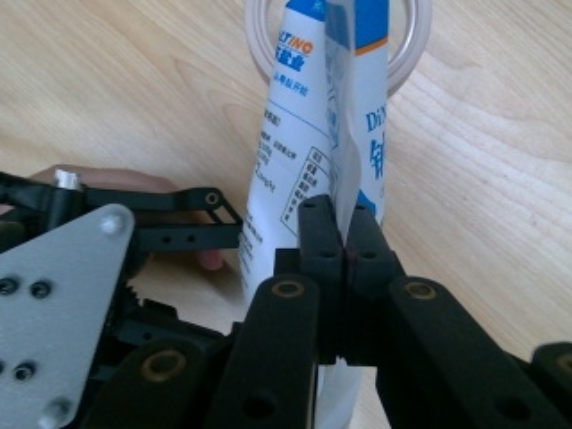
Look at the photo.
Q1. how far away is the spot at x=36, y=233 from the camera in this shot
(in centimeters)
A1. 14.4 centimeters

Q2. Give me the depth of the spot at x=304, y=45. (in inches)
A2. 4.6 inches

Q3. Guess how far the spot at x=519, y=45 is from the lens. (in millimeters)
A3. 246 millimeters

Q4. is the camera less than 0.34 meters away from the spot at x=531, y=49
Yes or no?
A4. yes

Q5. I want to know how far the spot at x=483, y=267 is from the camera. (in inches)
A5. 9.8 inches

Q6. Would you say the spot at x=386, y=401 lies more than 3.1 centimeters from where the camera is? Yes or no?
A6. yes

